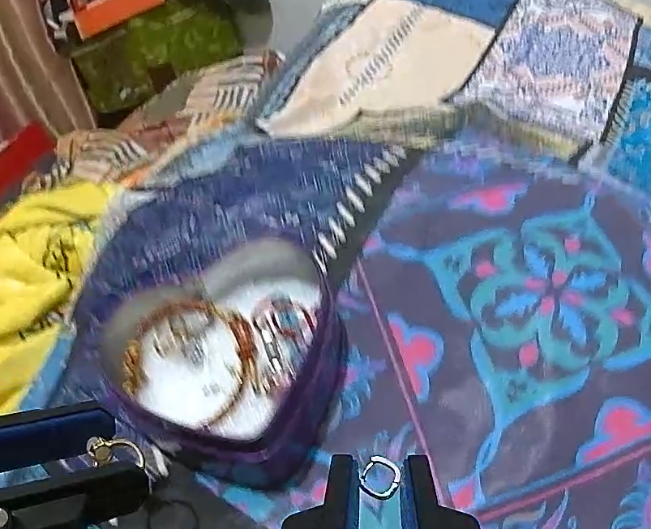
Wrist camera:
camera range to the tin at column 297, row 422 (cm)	17
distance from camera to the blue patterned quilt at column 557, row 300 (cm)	19
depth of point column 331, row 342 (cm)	19
